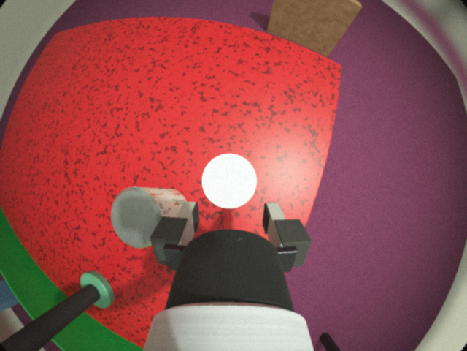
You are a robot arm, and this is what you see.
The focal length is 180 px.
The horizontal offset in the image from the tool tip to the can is 3.5 inches to the left.
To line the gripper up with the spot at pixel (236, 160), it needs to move 0.3 inches to the right.
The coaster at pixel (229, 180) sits 4.5 inches from the gripper's fingertips.
